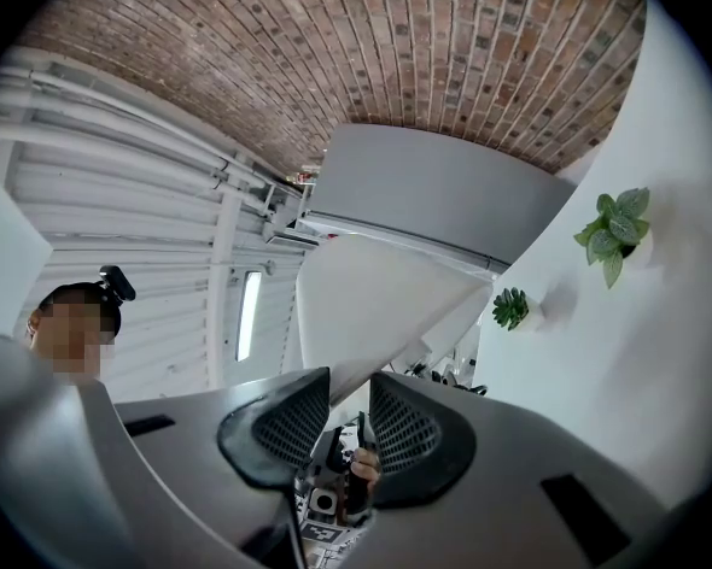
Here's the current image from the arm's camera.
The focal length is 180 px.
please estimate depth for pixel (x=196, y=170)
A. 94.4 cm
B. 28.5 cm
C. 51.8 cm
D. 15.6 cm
A. 94.4 cm
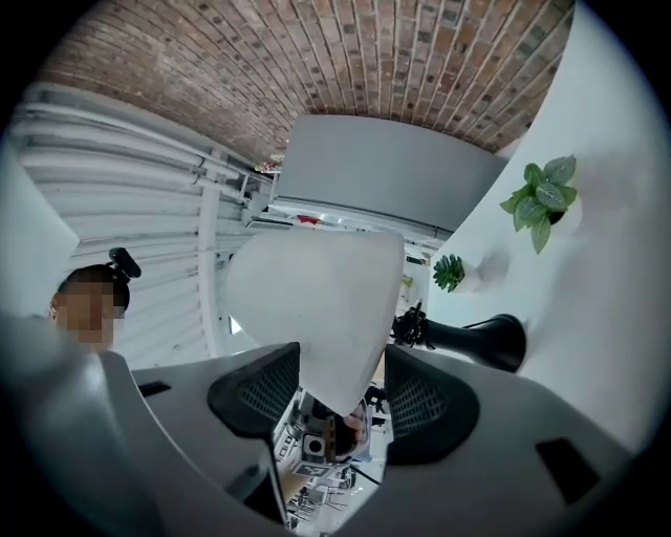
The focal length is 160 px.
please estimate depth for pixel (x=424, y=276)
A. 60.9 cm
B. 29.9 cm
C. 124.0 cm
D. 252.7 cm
D. 252.7 cm
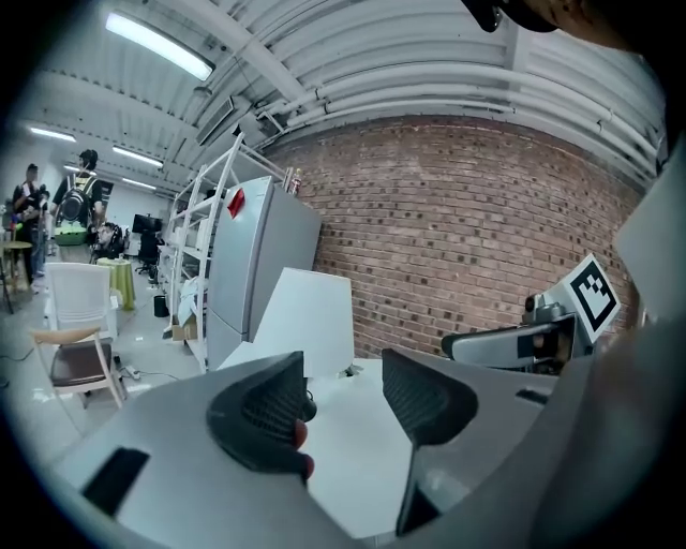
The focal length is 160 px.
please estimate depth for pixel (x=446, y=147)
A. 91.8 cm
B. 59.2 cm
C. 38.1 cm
A. 91.8 cm
